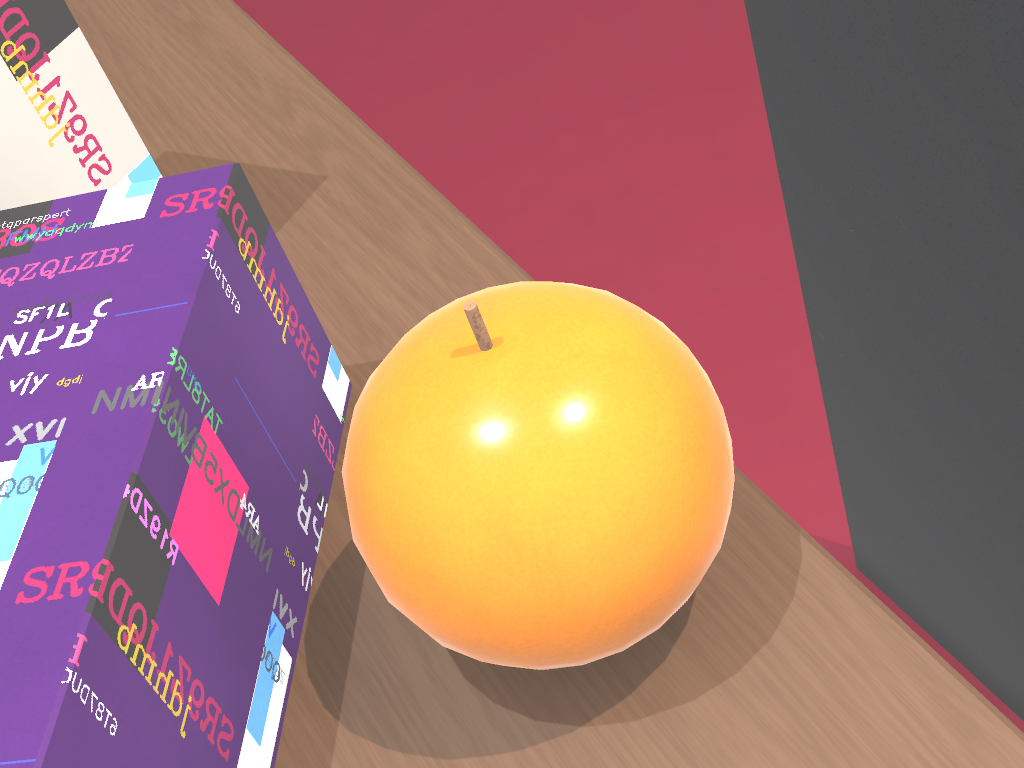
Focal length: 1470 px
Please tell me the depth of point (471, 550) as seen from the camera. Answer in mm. approximately 257 millimeters
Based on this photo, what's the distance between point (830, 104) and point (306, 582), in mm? approximately 560 millimeters
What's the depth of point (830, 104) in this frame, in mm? approximately 807 millimeters
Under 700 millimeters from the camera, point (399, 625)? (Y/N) Y
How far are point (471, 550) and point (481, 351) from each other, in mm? approximately 36 millimeters
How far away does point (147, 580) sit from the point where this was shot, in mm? approximately 264 millimeters
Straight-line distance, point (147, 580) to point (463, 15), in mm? approximately 1805 millimeters
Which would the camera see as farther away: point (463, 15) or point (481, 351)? point (463, 15)
